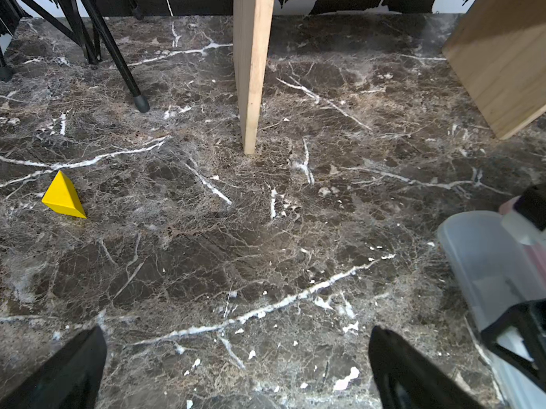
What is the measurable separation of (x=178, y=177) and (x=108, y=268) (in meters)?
0.128

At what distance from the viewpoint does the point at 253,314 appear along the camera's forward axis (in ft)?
0.922

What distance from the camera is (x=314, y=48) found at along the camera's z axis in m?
0.474

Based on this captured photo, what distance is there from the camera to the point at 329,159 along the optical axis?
1.242 ft

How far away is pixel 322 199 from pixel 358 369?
17.4 centimetres

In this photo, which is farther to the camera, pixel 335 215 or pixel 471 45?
pixel 471 45

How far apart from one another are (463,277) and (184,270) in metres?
0.303

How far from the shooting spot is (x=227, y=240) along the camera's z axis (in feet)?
1.013

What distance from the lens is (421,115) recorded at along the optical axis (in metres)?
0.437

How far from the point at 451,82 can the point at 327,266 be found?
0.387m

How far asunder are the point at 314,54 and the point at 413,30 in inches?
8.45

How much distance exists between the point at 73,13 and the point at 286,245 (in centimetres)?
41.5

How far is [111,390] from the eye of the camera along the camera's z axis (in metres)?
0.235

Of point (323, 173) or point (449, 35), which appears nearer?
point (323, 173)

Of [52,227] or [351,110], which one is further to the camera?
[351,110]

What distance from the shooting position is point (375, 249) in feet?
1.089

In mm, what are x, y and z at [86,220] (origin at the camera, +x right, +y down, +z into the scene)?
(-223, 18, 292)

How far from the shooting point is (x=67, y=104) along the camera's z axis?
13.98 inches

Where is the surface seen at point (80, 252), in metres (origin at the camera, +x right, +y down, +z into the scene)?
(-0.217, 0.051, 0.277)

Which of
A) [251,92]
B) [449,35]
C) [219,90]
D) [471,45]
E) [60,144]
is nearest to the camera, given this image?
[251,92]

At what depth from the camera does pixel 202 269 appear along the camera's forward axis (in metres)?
0.291

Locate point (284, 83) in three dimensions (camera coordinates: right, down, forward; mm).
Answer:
(17, -185, 429)

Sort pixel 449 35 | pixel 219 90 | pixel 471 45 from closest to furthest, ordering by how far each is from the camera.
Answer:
pixel 219 90
pixel 471 45
pixel 449 35
